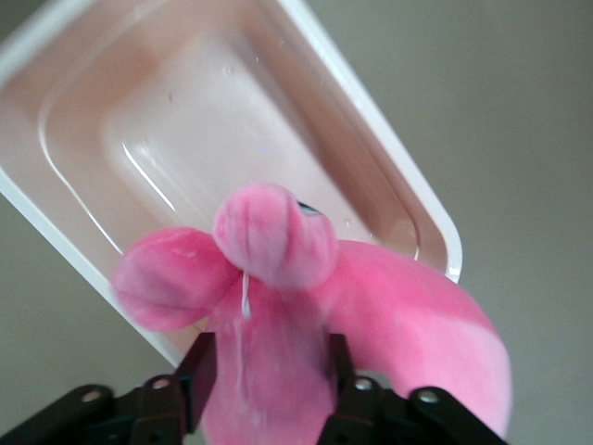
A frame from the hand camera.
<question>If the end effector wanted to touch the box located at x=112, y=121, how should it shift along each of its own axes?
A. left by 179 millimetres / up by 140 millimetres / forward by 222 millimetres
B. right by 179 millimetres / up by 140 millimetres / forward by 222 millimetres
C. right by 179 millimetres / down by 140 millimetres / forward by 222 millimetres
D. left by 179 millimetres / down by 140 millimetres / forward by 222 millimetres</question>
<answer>A</answer>
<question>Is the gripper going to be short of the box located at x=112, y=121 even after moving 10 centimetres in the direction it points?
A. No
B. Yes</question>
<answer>B</answer>
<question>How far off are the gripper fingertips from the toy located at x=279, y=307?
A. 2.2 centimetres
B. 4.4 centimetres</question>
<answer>A</answer>
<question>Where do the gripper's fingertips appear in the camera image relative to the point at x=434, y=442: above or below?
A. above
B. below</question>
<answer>A</answer>
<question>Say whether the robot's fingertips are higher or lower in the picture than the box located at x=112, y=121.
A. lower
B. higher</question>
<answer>A</answer>
